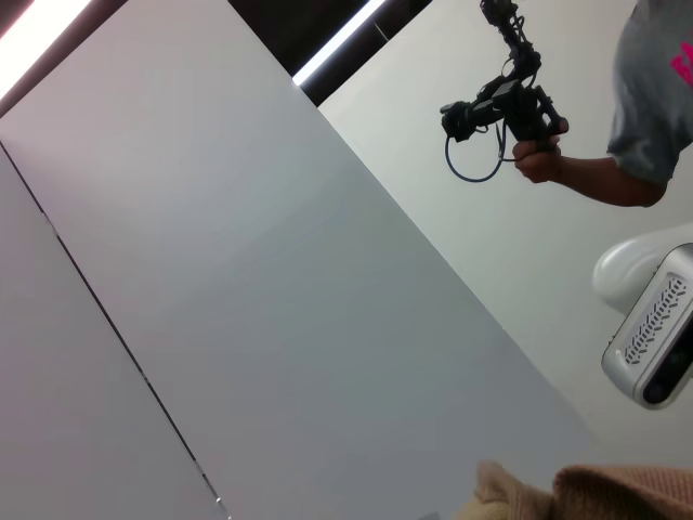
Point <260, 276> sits 86.0 centimeters from the camera.
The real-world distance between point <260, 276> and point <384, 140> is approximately 176.3 centimeters.
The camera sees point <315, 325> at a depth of 83.2 centimeters.
